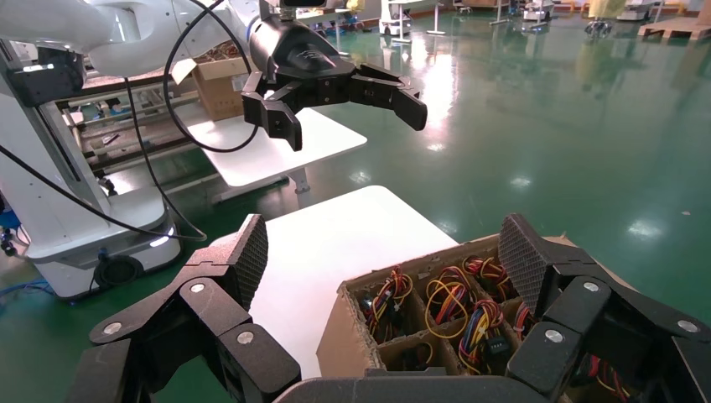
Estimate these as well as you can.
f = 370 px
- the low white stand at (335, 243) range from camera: 0.96 m
